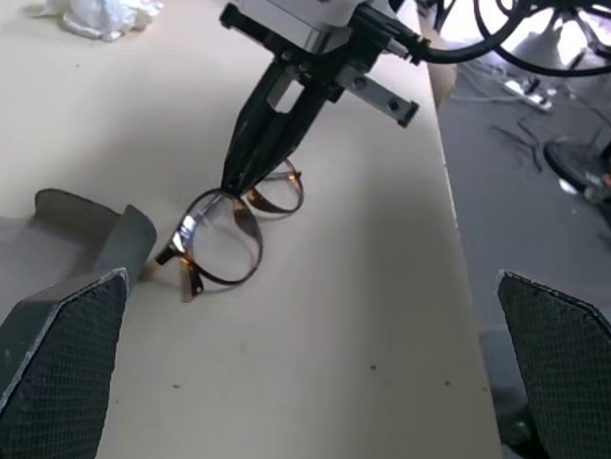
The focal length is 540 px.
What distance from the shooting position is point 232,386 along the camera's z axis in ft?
0.728

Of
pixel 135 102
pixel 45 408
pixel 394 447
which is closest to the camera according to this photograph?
pixel 45 408

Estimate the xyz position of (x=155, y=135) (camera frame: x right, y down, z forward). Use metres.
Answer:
(-0.094, -0.059, 0.333)

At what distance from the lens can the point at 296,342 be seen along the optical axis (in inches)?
9.74

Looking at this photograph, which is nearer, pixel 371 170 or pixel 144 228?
pixel 144 228

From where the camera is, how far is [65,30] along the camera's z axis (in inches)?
15.83

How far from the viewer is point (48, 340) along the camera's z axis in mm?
67

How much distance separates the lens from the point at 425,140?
1.377 ft

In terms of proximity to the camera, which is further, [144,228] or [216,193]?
[216,193]

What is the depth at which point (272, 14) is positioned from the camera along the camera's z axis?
8.56 inches

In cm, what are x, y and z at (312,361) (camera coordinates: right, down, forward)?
(0.3, 6.0, 24.2)

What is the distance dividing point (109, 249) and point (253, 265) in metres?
0.079

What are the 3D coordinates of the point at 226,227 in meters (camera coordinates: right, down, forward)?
(-0.043, -0.001, 0.289)

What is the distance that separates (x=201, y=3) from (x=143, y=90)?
17.8 cm

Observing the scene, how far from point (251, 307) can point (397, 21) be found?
0.142 m

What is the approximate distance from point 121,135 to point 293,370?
0.184 m

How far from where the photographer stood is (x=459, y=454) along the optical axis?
9.03 inches

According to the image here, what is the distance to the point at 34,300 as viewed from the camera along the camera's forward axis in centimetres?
7.4

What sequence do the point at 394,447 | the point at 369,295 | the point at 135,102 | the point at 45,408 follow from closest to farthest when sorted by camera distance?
the point at 45,408
the point at 394,447
the point at 369,295
the point at 135,102

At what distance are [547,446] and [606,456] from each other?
0.65 inches

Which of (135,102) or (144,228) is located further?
(135,102)

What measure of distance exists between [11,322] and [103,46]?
14.96 inches

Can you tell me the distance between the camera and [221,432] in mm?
205
